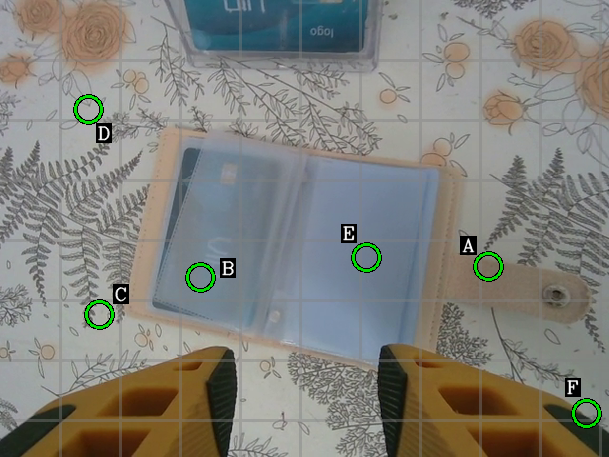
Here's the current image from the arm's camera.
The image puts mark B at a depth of 19.6cm.
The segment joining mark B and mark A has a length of 14.4cm.
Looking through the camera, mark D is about 22.2cm away.
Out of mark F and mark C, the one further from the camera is mark C.
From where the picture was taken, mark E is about 18.4cm away.
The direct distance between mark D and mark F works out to 30.6cm.
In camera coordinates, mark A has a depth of 18.0cm.
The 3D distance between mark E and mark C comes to 15.0cm.
